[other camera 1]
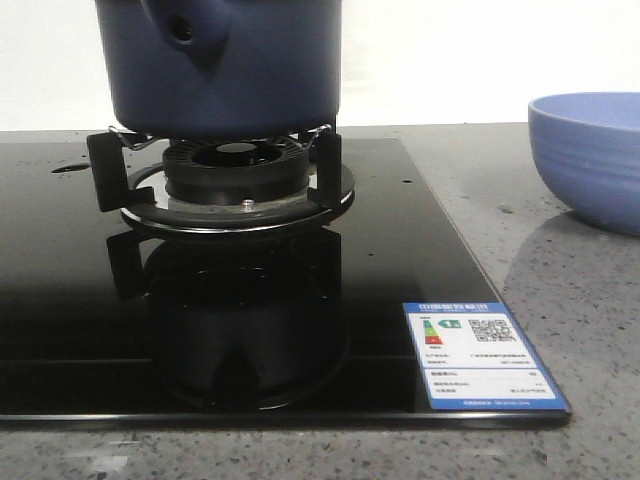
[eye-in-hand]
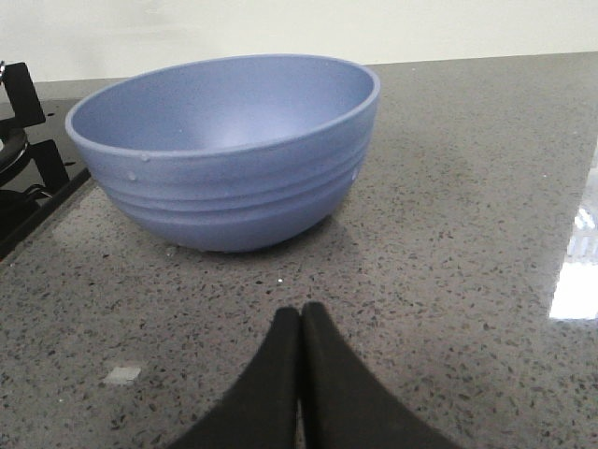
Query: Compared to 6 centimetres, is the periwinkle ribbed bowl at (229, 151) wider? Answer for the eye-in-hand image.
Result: yes
